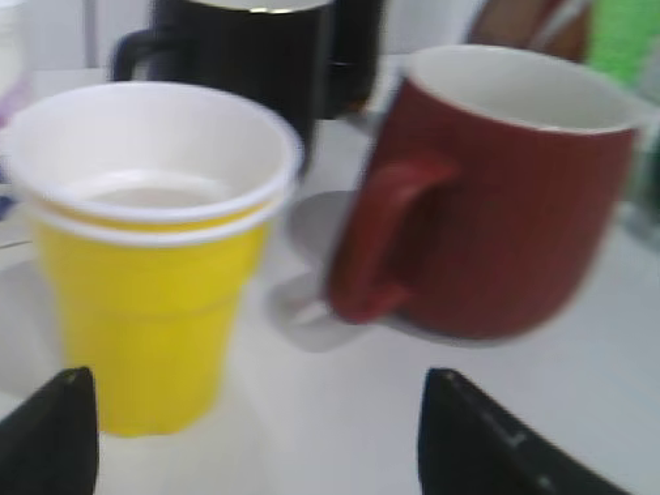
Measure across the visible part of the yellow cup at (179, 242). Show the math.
Real span: about 9.3 cm
Opposite edges: (134, 84), (220, 384)
Apparent span = sqrt((220 - 134)^2 + (384 - 84)^2) = 312 px
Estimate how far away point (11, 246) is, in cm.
25.5
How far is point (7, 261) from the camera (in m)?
0.247
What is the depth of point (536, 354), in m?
0.231
